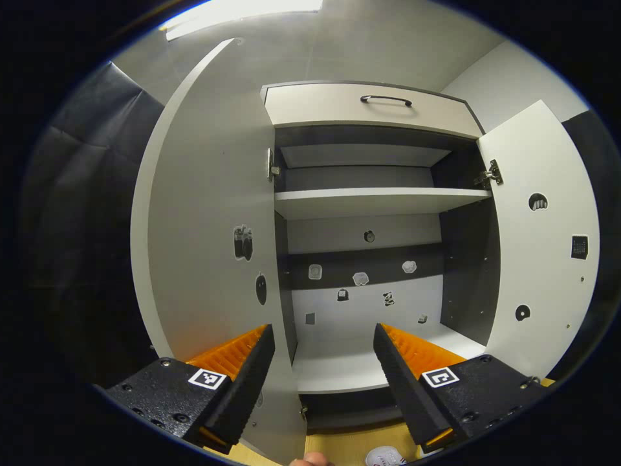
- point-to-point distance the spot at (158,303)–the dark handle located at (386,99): 0.51 metres
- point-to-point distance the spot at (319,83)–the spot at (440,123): 0.29 metres
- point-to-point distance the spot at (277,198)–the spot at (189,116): 0.25 metres
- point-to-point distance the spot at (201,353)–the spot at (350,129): 0.44 metres
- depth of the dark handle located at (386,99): 0.34 metres
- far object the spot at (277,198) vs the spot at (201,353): the spot at (277,198)
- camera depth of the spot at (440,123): 0.32 metres
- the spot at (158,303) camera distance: 0.07 metres
